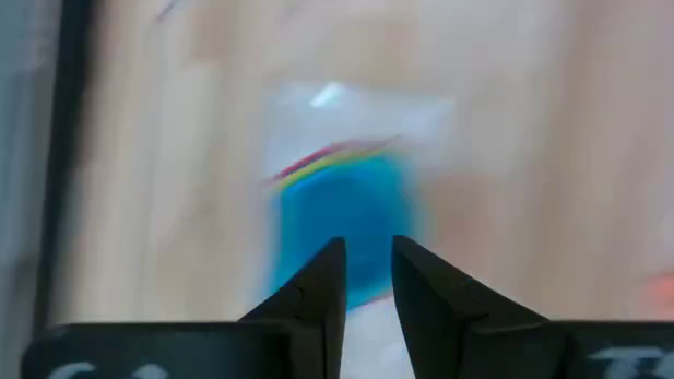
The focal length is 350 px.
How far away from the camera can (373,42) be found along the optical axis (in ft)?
0.76

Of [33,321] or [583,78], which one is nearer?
[583,78]

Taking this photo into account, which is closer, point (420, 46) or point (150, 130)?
point (420, 46)

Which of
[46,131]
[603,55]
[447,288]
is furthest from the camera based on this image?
[46,131]

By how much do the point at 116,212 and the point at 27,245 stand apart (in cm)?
7.6

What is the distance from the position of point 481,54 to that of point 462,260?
0.432ft

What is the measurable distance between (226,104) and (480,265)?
204 millimetres

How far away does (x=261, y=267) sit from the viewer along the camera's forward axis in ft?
0.82

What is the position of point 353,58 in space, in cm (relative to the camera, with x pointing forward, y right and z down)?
(23.4, 1.1, -8.7)

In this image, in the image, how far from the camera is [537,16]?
21.5 cm

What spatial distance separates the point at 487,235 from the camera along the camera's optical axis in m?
0.23

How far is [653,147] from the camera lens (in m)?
0.21

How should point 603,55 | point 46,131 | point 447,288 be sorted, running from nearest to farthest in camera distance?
1. point 447,288
2. point 603,55
3. point 46,131

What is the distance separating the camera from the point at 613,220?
0.702 feet

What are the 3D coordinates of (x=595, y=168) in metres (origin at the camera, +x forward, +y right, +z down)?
(0.214, 0.158, -0.013)

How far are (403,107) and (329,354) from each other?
0.19 m

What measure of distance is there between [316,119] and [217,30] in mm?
96

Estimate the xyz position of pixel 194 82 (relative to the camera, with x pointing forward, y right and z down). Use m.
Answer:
(0.252, -0.102, -0.077)

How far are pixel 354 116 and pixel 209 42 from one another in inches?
4.61

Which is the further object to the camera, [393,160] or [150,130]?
[150,130]

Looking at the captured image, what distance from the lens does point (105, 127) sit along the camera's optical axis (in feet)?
0.87

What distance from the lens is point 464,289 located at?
7.0cm

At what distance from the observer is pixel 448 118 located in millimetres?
226
